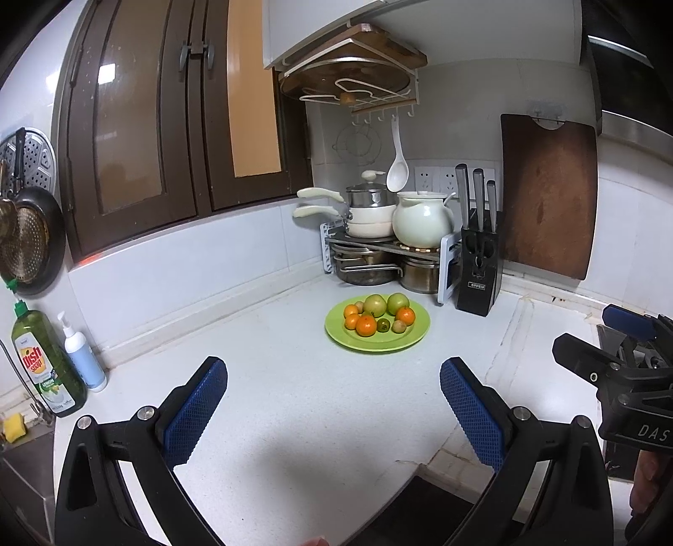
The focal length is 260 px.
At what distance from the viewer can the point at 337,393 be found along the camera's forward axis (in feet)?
1.232

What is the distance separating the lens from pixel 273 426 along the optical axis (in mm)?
319

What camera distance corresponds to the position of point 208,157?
1.835 ft

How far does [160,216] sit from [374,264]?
578 mm

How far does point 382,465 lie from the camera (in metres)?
0.251

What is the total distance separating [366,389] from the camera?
0.376 metres

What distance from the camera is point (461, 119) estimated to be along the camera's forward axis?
53.2 cm

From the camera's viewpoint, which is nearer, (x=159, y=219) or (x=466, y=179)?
(x=466, y=179)

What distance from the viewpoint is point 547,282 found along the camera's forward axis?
0.523m

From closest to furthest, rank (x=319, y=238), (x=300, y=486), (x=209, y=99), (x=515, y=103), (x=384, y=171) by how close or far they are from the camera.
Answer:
(x=300, y=486) → (x=515, y=103) → (x=209, y=99) → (x=384, y=171) → (x=319, y=238)

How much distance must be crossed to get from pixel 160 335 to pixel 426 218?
2.215 ft

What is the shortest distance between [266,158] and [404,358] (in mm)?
661

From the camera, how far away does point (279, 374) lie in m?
0.425

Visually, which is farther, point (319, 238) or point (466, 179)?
point (319, 238)

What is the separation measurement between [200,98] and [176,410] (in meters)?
0.739

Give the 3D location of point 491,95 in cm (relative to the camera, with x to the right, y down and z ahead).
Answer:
(41.0, -49.0, 43.9)

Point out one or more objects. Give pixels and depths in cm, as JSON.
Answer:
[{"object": "knife block", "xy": [480, 269], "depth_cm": 49.7}, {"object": "green plate", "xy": [414, 334], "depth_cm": 47.1}, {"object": "pot rack", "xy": [446, 269], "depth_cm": 54.0}, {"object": "counter", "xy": [269, 403], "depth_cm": 36.1}]

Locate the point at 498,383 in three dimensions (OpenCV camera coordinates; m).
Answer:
(0.268, 0.160, 0.336)
